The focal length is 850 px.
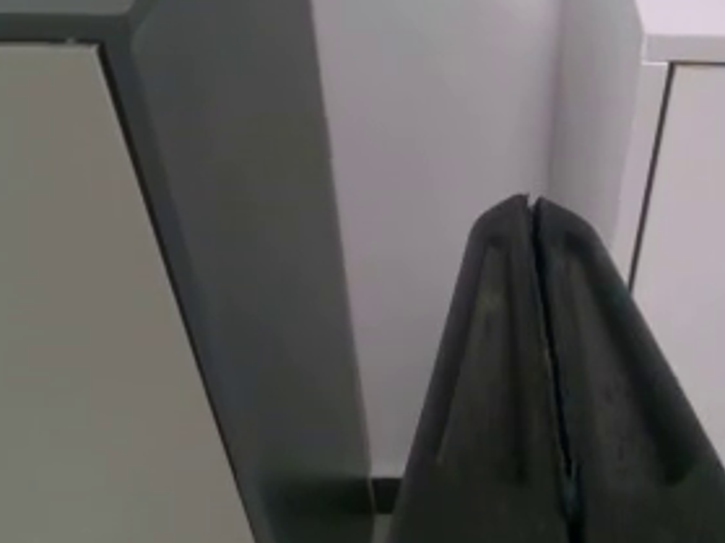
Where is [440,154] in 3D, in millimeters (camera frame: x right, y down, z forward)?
(59, -87, 631)

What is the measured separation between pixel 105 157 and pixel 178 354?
0.104 meters

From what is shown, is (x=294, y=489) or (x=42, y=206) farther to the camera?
(x=294, y=489)

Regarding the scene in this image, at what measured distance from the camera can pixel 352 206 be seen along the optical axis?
0.679 metres

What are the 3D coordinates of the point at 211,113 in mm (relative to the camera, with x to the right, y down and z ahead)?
(-63, -68, 372)

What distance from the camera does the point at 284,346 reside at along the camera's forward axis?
51.5 cm

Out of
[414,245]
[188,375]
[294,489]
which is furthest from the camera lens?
[414,245]

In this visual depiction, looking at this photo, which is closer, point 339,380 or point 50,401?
point 50,401

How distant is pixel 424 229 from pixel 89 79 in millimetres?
417

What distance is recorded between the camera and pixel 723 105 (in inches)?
10.40

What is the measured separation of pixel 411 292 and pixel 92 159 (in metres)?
0.449

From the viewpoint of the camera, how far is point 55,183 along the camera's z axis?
12.76 inches

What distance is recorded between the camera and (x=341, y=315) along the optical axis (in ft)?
2.341

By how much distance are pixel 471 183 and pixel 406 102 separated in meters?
0.085

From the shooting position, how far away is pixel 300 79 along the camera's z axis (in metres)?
0.535

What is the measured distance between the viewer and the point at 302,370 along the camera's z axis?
567 millimetres

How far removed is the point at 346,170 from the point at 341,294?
0.112 metres

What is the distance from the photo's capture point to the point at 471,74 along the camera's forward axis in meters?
0.582

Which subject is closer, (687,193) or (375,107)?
(687,193)

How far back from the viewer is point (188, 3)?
1.123 feet

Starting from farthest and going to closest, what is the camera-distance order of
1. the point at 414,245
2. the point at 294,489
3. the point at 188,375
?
1. the point at 414,245
2. the point at 294,489
3. the point at 188,375

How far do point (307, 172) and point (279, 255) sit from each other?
9.4 cm

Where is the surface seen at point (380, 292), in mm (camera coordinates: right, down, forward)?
(18, 18, 744)
